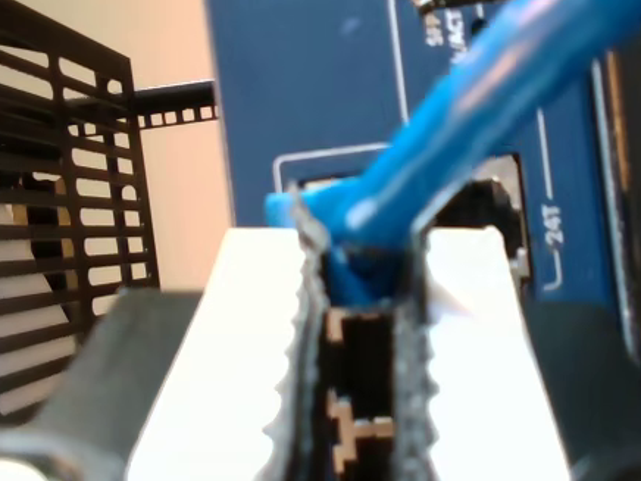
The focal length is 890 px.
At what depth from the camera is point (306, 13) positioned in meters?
0.11

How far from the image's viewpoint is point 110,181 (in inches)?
20.61

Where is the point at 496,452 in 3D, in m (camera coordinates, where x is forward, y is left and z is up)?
(0.070, -0.014, -0.017)

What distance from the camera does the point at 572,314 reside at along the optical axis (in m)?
0.09

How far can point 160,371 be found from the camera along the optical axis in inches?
3.22

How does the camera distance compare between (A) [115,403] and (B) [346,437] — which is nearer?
(A) [115,403]

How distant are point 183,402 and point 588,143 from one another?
5.7 cm

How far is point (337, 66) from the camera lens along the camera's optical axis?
0.11m

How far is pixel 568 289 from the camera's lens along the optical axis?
0.347 ft

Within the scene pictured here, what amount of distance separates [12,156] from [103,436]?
354mm

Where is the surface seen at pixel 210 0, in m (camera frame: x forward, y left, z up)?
(0.112, 0.013, 0.029)

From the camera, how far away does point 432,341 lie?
85 mm

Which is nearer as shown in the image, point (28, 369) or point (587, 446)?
point (587, 446)

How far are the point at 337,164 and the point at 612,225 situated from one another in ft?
0.11

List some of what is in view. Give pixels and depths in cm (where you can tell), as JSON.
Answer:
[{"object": "thin bright blue cable", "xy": [540, 50]}, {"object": "dark blue metal switch box", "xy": [306, 43], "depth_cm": 11.2}]

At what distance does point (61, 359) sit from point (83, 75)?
0.572 feet

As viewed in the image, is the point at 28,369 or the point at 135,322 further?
the point at 28,369

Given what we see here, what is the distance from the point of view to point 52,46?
0.47 m
